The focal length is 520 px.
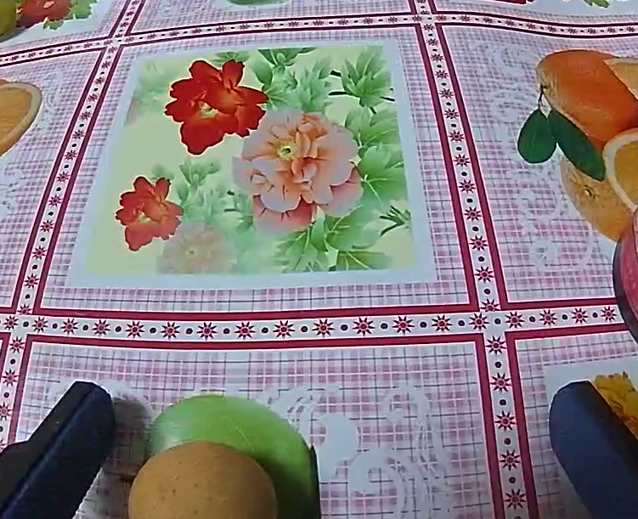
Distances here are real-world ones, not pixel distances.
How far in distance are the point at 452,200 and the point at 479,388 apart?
53mm

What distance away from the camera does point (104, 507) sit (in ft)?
0.329

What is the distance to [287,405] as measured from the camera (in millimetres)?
114

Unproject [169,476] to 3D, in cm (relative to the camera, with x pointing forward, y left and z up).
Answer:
(8.8, 2.7, -4.0)

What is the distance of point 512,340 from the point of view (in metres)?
0.120

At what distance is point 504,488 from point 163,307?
91 millimetres

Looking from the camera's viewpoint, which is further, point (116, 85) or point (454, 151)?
point (116, 85)

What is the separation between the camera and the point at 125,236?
0.139m

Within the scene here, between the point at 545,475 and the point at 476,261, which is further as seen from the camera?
the point at 476,261

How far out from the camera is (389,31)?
7.08 inches

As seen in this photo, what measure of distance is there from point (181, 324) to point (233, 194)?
4.1 centimetres

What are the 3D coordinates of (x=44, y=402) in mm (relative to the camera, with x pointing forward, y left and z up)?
(114, 68, -36)

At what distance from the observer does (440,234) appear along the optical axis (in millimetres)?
136

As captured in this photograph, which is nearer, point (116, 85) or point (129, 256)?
point (129, 256)

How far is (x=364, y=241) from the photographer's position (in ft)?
0.446

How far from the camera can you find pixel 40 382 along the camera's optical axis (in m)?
0.117

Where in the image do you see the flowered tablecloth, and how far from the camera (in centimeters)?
(265, 163), 15.0 centimeters

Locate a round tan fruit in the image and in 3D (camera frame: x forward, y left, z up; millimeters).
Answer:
(203,500), at (85, 21, -43)

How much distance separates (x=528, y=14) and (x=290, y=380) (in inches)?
6.74
